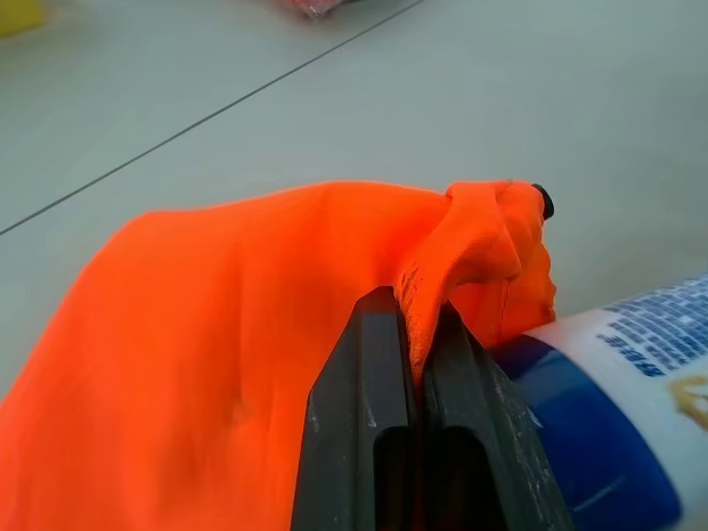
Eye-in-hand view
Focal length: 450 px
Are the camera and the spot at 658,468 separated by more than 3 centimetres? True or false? True.
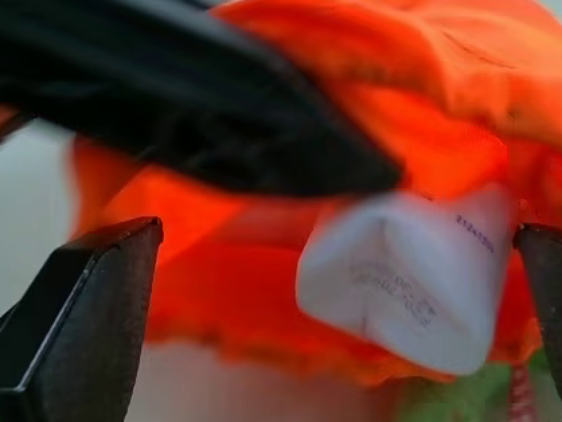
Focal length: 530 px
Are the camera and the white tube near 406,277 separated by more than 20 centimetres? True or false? False.
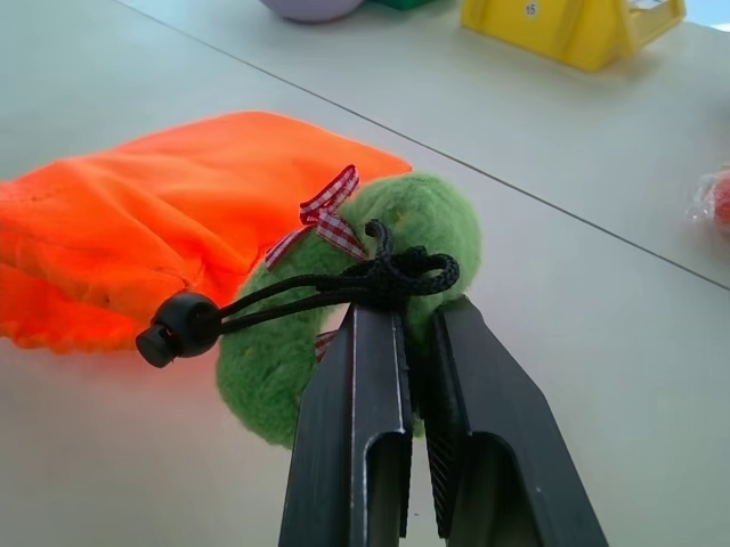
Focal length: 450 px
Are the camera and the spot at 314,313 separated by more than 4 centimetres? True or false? True.
